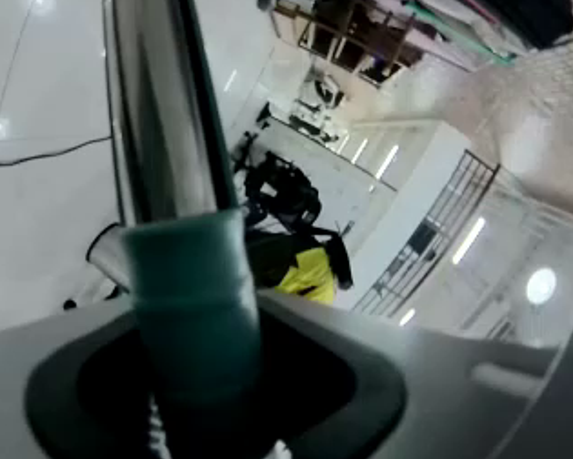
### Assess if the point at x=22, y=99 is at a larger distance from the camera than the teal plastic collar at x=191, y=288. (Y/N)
Y

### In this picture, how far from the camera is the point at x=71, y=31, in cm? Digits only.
34.6

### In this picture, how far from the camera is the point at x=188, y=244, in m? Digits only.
0.069

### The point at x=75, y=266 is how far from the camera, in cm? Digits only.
97.9

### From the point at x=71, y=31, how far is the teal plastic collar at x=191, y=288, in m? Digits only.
0.633

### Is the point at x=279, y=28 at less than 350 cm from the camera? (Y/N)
Y

